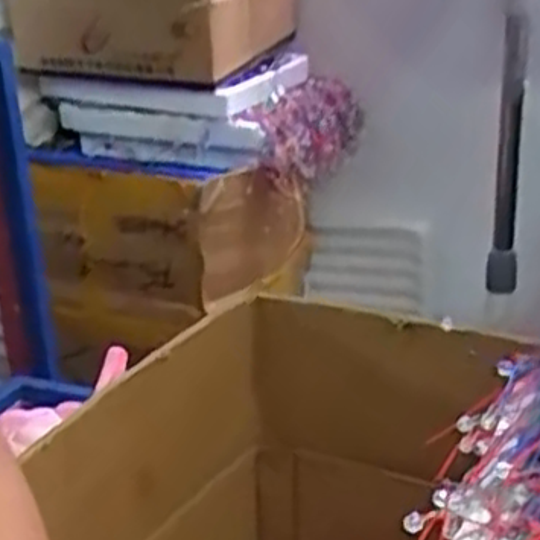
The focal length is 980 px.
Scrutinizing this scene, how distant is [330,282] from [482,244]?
0.42m

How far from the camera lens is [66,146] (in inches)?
64.21

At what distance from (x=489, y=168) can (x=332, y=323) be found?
2.432 feet

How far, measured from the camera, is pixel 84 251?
148.4 cm

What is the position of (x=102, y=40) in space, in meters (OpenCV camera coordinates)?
(-0.248, -0.340, 1.450)

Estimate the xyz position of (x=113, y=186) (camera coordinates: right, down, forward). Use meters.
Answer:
(-0.235, -0.126, 1.462)

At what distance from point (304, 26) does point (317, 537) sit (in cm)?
105.0

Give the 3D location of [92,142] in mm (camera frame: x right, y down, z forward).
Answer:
(-289, -208, 1581)

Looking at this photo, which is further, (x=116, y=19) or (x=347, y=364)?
(x=116, y=19)

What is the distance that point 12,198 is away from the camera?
1.23 m

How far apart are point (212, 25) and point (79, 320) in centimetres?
47.9

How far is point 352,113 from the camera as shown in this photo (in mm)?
1612

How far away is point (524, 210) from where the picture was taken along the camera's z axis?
1.59 meters

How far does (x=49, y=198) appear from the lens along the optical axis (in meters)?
1.49

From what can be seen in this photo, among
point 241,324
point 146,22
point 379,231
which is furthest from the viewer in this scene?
point 379,231

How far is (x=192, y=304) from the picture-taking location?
1.41m

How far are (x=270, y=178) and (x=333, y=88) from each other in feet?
0.98

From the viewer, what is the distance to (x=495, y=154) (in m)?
1.43

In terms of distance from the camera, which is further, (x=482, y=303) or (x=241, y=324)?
(x=482, y=303)

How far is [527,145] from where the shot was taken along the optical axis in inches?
59.72

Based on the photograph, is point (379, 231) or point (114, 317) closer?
point (114, 317)

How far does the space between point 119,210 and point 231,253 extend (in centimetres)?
18.3

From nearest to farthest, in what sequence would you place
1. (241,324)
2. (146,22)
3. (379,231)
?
(241,324)
(146,22)
(379,231)
